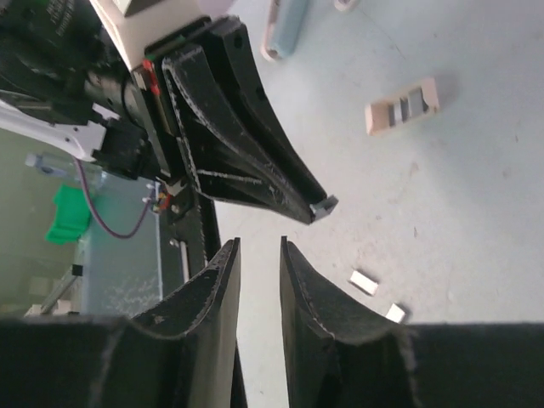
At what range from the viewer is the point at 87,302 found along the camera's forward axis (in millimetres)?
817

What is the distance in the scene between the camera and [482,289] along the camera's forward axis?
0.255 m

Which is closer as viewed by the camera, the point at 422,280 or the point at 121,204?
the point at 422,280

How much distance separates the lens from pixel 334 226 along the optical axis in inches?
14.27

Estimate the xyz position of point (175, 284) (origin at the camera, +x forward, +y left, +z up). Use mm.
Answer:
(550, 146, -121)

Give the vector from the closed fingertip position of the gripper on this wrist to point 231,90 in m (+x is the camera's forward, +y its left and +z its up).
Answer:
(0.066, 0.019, 0.084)

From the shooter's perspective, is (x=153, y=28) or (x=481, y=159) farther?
(x=481, y=159)

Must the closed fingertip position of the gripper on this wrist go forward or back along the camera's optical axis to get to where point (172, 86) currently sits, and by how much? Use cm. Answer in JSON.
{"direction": "forward", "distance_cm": 4.2}

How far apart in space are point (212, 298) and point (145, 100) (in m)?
0.152

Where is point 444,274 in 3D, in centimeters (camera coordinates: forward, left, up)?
(27.6, -12.8, -5.3)

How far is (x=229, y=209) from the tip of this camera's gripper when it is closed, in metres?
0.359

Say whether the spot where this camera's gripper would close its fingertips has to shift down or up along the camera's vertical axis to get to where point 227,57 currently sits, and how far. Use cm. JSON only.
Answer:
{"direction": "up", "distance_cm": 9.9}

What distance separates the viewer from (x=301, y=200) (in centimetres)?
22.3

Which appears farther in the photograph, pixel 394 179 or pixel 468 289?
pixel 394 179

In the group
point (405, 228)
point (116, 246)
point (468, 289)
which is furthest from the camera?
point (116, 246)

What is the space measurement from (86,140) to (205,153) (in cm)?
35.3

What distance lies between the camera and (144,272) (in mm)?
636

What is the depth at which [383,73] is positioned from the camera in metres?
0.366

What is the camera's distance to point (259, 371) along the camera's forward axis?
0.386 metres

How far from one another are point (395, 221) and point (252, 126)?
0.533ft

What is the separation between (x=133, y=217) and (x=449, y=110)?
24.37 inches

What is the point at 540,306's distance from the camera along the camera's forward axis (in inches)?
9.03

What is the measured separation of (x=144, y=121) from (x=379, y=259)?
0.220 meters

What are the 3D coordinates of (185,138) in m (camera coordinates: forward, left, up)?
(0.217, 0.052, 0.039)

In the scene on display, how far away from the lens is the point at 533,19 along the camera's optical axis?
10.84 inches

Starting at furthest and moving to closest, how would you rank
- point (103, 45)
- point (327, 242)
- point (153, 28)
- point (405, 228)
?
1. point (327, 242)
2. point (405, 228)
3. point (103, 45)
4. point (153, 28)

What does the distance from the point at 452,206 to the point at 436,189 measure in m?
0.020
